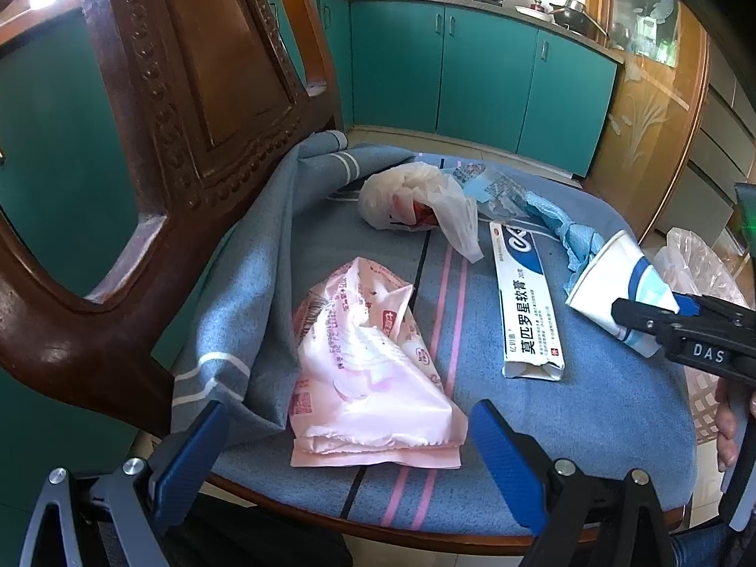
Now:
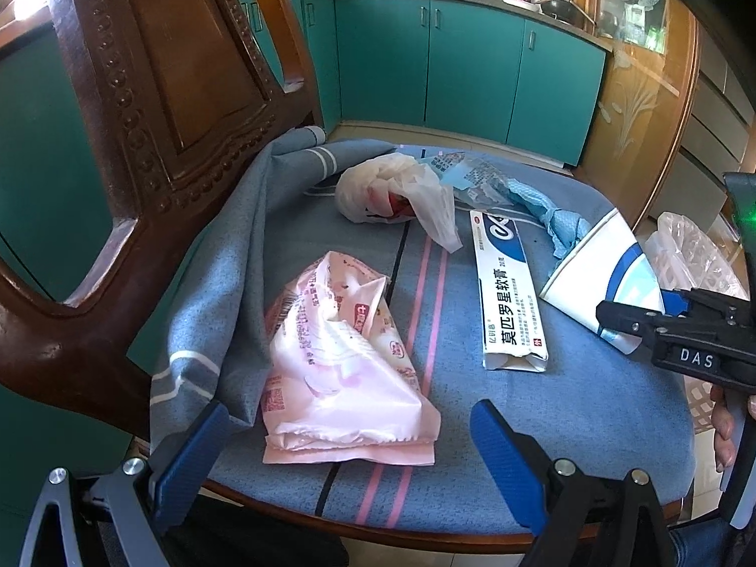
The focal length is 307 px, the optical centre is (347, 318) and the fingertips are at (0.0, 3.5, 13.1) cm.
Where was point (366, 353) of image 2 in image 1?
[398, 359]
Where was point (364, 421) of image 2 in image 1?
[395, 425]
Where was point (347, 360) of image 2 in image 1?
[378, 366]
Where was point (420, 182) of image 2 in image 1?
[444, 193]
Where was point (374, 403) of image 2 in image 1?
[405, 407]
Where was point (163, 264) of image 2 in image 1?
[191, 263]
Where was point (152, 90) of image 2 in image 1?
[184, 84]
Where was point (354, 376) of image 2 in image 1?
[385, 381]
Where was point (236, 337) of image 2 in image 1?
[265, 340]
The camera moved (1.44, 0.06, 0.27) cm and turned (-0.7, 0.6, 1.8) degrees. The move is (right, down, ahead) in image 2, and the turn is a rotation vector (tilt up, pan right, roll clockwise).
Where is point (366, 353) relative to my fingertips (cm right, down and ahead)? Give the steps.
Match in image 1: (398, 359)
Lens distortion: small
With the camera's turn undone = (398, 359) rotated by (0.7, -0.6, -1.8) degrees = (396, 354)
Parallax in x = 396 - 366 = 30 px
Pixels from centre = 396 - 347 = 49 px
Depth = (focal length · move right - pixels from centre · move ahead) / parallax = (307 · 1.44 - 49 · 0.27) / 30 = (442.08 - 13.23) / 30 = 428.85 / 30 = 14.3 cm
Right of the camera = (x - centre x) · depth / focal length = (366 - 347) · 14.3 / 307 = 0.9 cm
Down from the camera = (y - centre y) · depth / focal length = (353 - 318) · 14.3 / 307 = 1.6 cm
From the fingertips = (right, down, depth) - fingertips = (0.9, 1.6, 14.3) - (0.0, 3.5, 13.1) = (0.9, -1.9, 1.2) cm
Between the fingers? no
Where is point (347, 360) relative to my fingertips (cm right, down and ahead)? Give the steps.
Match in image 1: (378, 366)
Lens distortion: small
With the camera's turn undone = (378, 366) rotated by (0.7, -0.6, -1.8) degrees = (376, 361)
Parallax in x = 376 - 347 = 29 px
Pixels from centre = 376 - 347 = 29 px
Depth = (focal length · move right - pixels from centre · move ahead) / parallax = (307 · 1.44 - 29 · 0.27) / 29 = (442.08 - 7.83) / 29 = 434.25 / 29 = 15.0 cm
Right of the camera = (x - centre x) · depth / focal length = (347 - 347) · 15.0 / 307 = 0.0 cm
Down from the camera = (y - centre y) · depth / focal length = (360 - 318) · 15.0 / 307 = 2.1 cm
From the fingertips = (right, down, depth) - fingertips = (0.0, 2.1, 15.0) - (0.0, 3.5, 13.1) = (0.0, -1.4, 1.9) cm
Between the fingers? no
